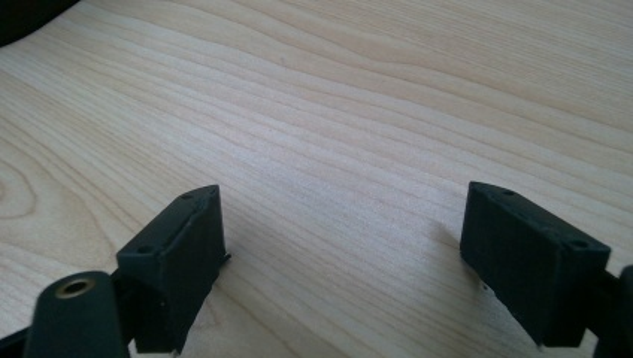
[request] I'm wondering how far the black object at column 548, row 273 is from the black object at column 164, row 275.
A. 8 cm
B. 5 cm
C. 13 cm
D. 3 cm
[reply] A.
